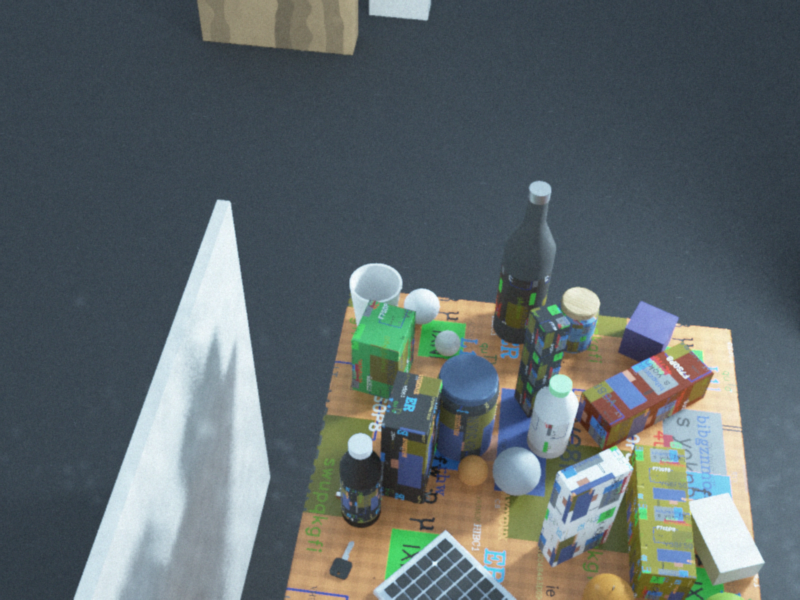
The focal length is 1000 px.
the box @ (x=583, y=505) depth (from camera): 1.2 m
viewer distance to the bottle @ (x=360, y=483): 1.3 m
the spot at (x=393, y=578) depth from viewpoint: 1.3 m
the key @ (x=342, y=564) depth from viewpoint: 1.3 m
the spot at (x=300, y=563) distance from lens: 1.3 m
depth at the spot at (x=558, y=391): 1.4 m
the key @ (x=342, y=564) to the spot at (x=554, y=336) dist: 0.4 m
